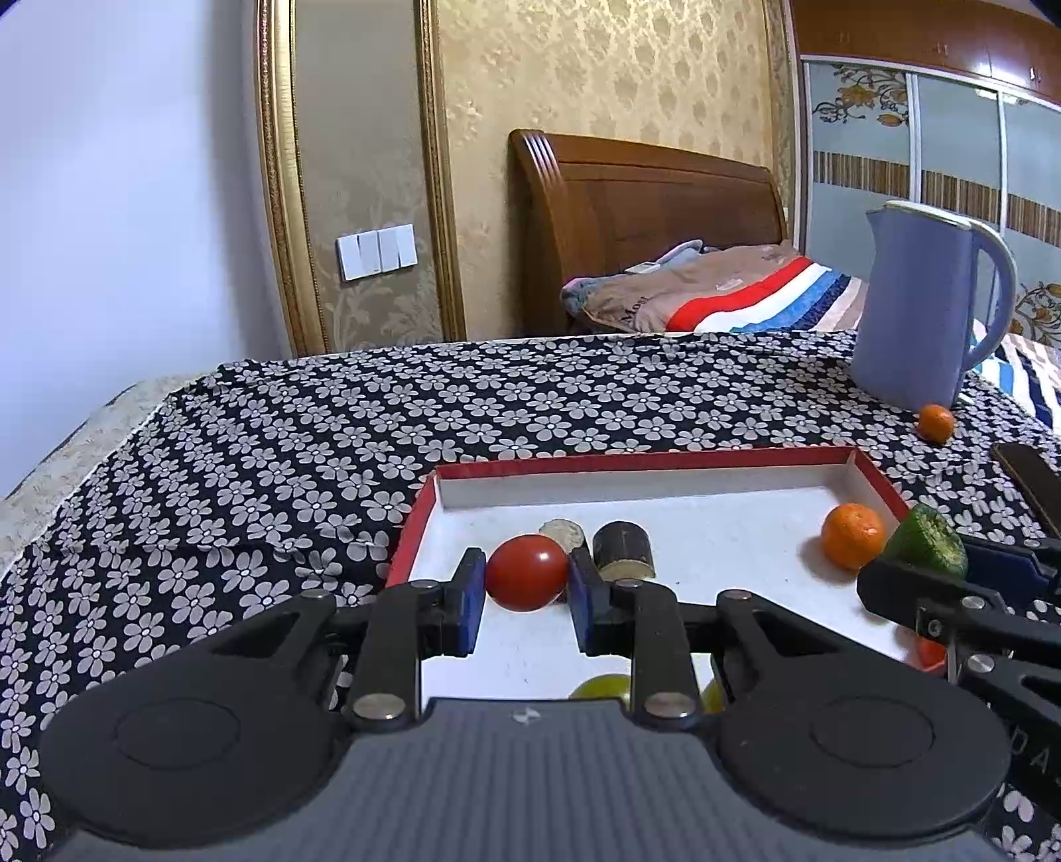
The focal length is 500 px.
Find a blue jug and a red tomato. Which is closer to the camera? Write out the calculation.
Blue jug: pixel (912, 357), depth ≈ 43.1 cm
Red tomato: pixel (528, 567), depth ≈ 13.5 cm
Compare the depths: 13.5 < 43.1
Answer: red tomato
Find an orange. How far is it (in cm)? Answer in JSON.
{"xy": [853, 531], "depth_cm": 25.3}
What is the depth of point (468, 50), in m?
0.927
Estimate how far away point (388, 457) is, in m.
0.415
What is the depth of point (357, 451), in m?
0.430
